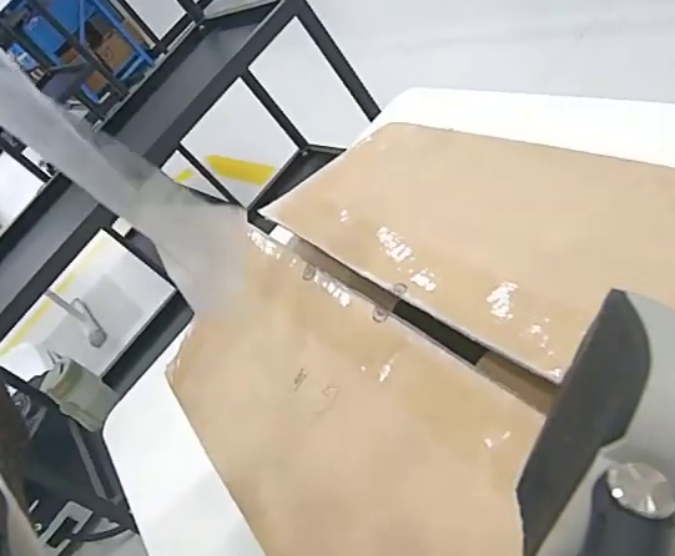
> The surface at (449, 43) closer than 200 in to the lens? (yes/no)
yes
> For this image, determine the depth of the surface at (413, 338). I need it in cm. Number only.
28.5
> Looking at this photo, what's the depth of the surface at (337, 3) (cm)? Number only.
275.4
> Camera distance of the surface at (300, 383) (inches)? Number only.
12.3
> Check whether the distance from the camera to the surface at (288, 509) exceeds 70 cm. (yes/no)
no
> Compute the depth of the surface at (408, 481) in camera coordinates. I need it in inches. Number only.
9.5
